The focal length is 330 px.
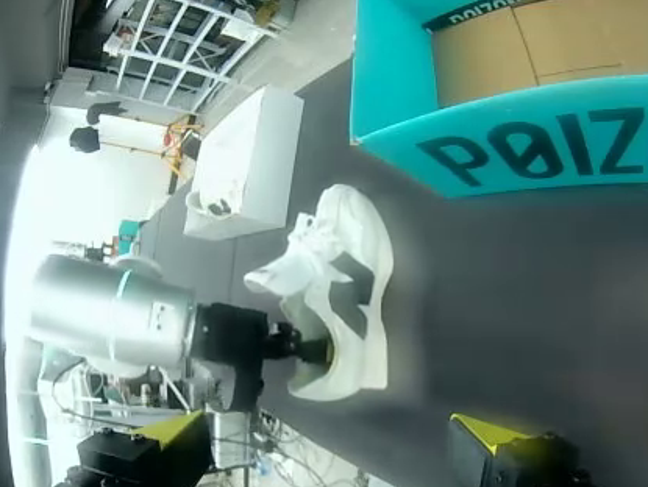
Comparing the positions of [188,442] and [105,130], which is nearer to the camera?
[188,442]

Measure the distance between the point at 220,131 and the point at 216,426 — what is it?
5.917 feet

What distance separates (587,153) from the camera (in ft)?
0.633

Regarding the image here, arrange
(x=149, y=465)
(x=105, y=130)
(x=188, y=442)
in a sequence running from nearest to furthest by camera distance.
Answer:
(x=149, y=465), (x=188, y=442), (x=105, y=130)

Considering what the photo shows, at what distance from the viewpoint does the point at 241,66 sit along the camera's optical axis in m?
3.791

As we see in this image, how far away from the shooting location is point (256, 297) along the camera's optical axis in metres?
0.681

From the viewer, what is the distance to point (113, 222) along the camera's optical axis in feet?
13.322

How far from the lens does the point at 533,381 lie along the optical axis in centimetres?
25.0

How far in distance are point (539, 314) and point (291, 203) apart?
47.7 centimetres

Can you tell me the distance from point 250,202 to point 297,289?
0.909ft

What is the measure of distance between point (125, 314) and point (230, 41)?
4.575 m

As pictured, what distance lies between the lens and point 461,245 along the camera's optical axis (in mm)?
347

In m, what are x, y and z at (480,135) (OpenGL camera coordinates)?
(0.116, 0.087, -0.222)

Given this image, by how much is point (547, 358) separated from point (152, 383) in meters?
3.840

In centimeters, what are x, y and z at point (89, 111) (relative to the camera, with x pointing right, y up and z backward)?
(-343.1, 214.2, -372.4)

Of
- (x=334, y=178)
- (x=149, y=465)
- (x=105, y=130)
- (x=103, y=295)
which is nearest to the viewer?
(x=149, y=465)

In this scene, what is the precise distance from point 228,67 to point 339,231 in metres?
4.273

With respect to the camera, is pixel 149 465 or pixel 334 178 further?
pixel 334 178

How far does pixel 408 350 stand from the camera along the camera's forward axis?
1.230 ft

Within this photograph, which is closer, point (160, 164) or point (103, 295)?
point (103, 295)

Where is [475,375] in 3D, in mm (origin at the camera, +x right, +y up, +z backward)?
(161, -134, -301)

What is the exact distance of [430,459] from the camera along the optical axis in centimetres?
31.1

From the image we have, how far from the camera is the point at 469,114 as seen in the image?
201 millimetres
